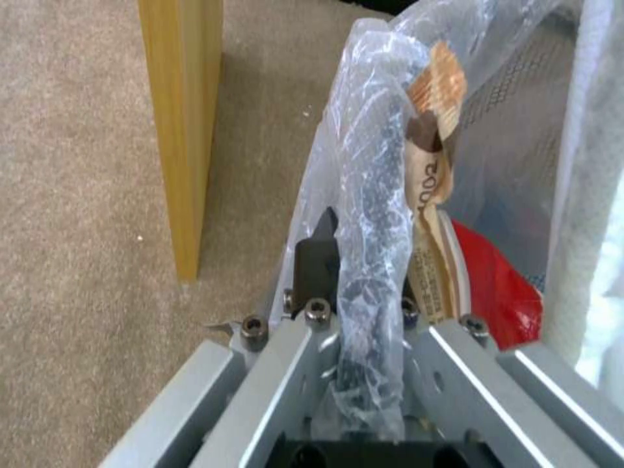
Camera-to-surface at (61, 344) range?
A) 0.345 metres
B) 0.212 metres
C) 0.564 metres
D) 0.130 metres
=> A) 0.345 metres
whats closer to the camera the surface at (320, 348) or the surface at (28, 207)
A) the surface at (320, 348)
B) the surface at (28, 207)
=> A) the surface at (320, 348)
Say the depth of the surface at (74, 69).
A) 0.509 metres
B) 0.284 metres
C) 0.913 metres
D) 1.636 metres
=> A) 0.509 metres
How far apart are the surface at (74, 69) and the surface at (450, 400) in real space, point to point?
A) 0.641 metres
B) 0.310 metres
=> A) 0.641 metres
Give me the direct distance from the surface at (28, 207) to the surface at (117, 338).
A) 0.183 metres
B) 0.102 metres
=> A) 0.183 metres
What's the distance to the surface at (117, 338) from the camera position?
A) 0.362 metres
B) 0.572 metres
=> A) 0.362 metres
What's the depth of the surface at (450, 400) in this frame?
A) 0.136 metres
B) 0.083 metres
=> B) 0.083 metres
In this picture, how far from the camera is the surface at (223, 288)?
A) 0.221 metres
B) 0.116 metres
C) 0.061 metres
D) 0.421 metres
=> D) 0.421 metres
